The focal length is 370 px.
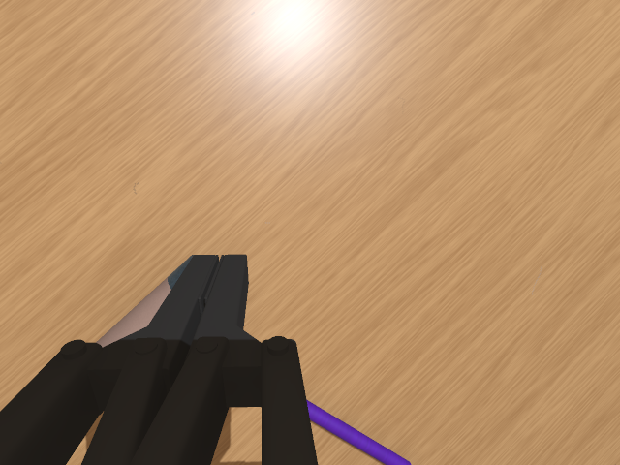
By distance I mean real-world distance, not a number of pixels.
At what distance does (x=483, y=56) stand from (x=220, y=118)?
0.150 metres

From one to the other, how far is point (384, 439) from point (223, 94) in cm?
21.1

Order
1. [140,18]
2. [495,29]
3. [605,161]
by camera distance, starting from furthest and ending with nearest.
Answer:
[605,161], [495,29], [140,18]

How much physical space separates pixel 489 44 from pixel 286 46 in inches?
4.55

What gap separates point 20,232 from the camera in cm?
17.1

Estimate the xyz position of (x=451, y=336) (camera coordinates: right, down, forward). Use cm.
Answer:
(8.4, 6.2, 21.9)

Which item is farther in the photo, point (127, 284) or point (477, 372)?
point (477, 372)

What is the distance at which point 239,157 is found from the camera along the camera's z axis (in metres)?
0.187

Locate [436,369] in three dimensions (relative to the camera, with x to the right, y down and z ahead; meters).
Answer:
(0.075, 0.081, 0.219)

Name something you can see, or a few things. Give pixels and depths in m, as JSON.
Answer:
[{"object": "pen", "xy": [354, 436], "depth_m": 0.204}]

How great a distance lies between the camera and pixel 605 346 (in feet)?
0.794

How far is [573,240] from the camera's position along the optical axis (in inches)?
9.05

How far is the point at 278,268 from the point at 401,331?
81 mm

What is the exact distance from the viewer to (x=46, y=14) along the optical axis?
16.5cm

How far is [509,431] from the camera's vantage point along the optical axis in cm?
23.3

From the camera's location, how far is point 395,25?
196 millimetres

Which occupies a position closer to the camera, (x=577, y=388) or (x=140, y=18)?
(x=140, y=18)

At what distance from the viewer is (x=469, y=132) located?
0.689 feet
